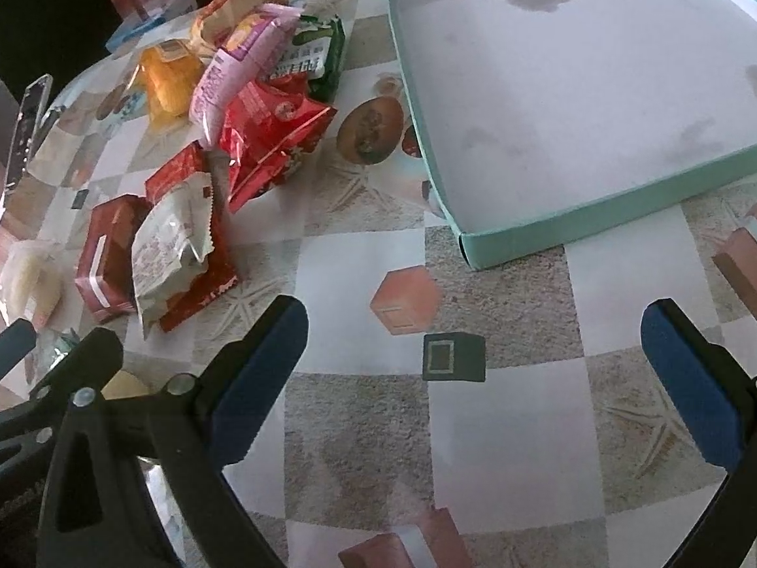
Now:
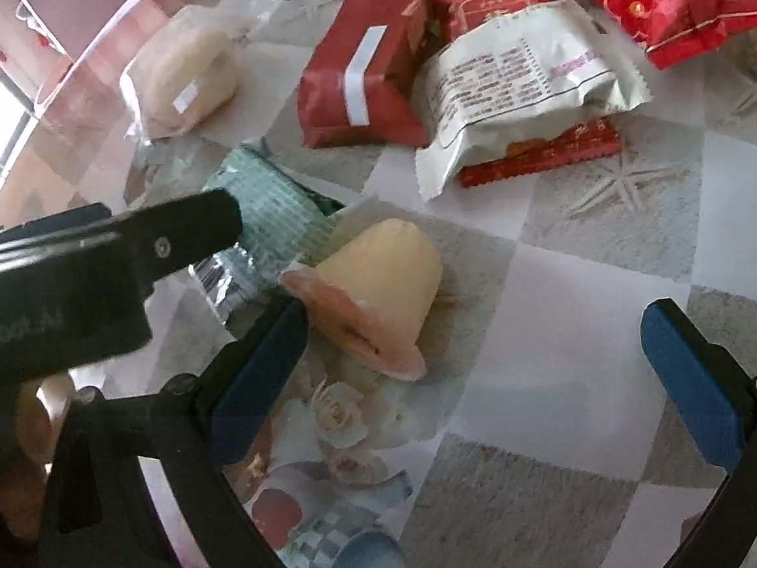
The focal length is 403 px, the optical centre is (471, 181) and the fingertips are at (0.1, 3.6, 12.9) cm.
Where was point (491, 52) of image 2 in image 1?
[146, 241]
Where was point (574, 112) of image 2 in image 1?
[183, 272]
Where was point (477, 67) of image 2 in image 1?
[141, 255]
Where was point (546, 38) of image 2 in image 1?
[165, 221]
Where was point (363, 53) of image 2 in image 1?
[96, 260]
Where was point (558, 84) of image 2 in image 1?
[170, 256]
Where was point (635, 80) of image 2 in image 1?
[205, 237]
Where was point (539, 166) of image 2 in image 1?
[198, 306]
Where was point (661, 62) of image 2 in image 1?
[235, 207]
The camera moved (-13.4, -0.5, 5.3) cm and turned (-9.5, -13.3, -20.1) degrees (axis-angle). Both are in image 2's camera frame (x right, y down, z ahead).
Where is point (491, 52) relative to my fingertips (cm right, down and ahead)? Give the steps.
In image 1: (146, 241)
Lens distortion: too large to triangulate
Depth ≈ 14.0 cm
Right of the camera ≈ 0.7 cm
Down from the camera ≈ -4.7 cm
Offset = (right, down, depth) - fingertips = (0.7, -4.7, 14.0) - (0.1, 3.6, 12.9) = (0.6, -8.3, 1.1) cm
Between the fingers? no
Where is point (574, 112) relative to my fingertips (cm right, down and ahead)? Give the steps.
In image 1: (183, 272)
Lens distortion: too large to triangulate
Depth ≈ 12.8 cm
Right of the camera ≈ 3.4 cm
Down from the camera ≈ -2.3 cm
Offset = (right, down, depth) - fingertips = (3.4, -2.3, 12.8) - (0.1, 3.6, 12.9) = (3.3, -5.9, -0.1) cm
Between the fingers? no
